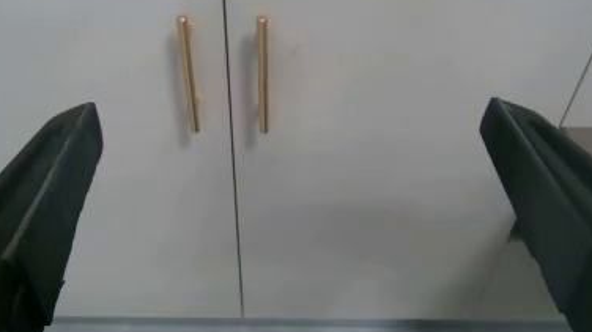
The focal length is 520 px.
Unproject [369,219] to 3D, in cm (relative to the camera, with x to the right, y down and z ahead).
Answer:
(10.5, 7.9, 75.9)

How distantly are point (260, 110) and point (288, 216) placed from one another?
0.216m

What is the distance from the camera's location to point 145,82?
57.8cm

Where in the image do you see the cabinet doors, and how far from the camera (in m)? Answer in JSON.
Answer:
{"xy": [227, 87], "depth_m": 0.590}

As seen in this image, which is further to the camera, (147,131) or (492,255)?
(492,255)

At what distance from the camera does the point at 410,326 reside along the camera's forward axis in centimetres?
104.4

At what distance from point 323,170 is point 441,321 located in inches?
21.25

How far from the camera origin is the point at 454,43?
569mm

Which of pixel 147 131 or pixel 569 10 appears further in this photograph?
pixel 147 131

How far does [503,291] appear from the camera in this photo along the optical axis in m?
0.892

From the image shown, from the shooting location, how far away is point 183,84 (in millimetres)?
583

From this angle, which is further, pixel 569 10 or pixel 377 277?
pixel 377 277

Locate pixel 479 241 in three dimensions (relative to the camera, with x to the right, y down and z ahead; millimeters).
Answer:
(278, 116, 804)

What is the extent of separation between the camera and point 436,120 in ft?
2.099

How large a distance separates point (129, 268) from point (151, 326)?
0.259m

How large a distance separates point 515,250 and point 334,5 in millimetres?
513

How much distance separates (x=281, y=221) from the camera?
753mm

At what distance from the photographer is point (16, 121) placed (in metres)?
0.605
